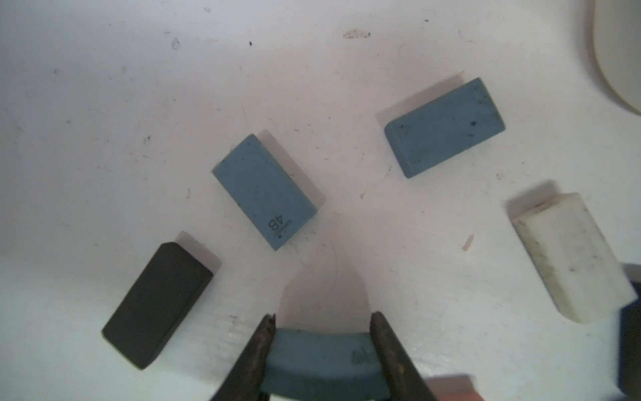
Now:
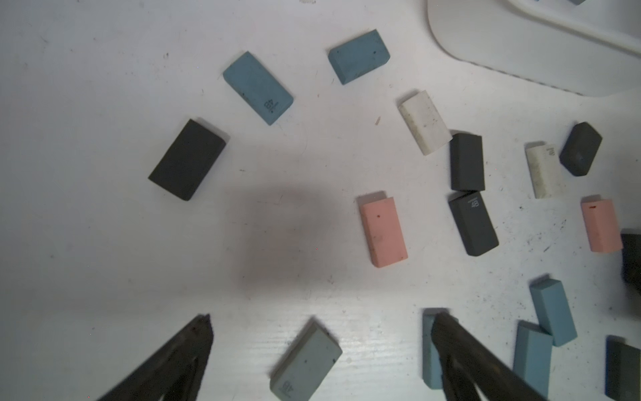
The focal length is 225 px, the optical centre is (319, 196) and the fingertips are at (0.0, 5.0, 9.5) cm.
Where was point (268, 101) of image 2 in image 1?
[276, 218]
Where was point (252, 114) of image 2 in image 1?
[254, 231]
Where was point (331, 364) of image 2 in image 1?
out of view
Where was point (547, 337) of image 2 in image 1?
out of view
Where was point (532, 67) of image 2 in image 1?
out of view
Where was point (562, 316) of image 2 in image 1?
out of view
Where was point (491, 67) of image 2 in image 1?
out of view
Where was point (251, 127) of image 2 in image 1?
[251, 249]
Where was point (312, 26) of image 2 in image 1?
[362, 76]
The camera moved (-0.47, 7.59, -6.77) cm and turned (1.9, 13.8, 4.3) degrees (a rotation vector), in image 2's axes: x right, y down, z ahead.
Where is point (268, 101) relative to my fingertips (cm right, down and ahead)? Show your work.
In image 1: (276, 218)
Lens distortion: small
Without the rotation = (276, 218) rotated by (-1.9, -13.8, -4.3) degrees = (218, 233)
Parallax in y = 233 - 101 = 132 px
Pixels from centre = 233 - 196 = 37 px
Depth = (focal length × move down - pixels from centre × move ahead) / parallax = (225 × 7.59 - 37 × (-6.77)) / 132 = (1707.75 - (-250.49)) / 132 = 1958.24 / 132 = 14.8 cm
Right of the camera ≈ -3.3 cm
Down from the camera ≈ -5.8 cm
Offset = (right, down, depth) - fingertips = (-3.3, -5.8, 14.8) - (0.0, 5.0, 9.5) = (-3.3, -10.8, 5.3) cm
Between the fingers? no
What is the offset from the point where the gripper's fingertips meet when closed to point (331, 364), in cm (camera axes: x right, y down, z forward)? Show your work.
In image 1: out of view, so can't triangulate
Estimated depth ≈ 14.7 cm
Right of the camera ≈ 0.8 cm
Down from the camera ≈ 10.3 cm
Offset = (right, down, depth) - fingertips = (0.8, 10.3, 14.7) - (0.0, 5.0, 9.5) = (0.8, 5.3, 5.2) cm
Between the fingers? no
